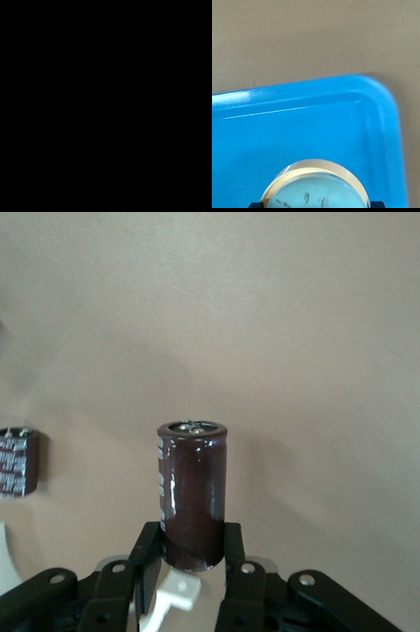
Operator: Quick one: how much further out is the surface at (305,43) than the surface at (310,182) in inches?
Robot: 4.4
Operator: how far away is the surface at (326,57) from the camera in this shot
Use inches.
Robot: 9.7
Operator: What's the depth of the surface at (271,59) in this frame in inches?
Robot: 9.9
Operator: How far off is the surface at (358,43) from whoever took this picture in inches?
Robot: 9.5
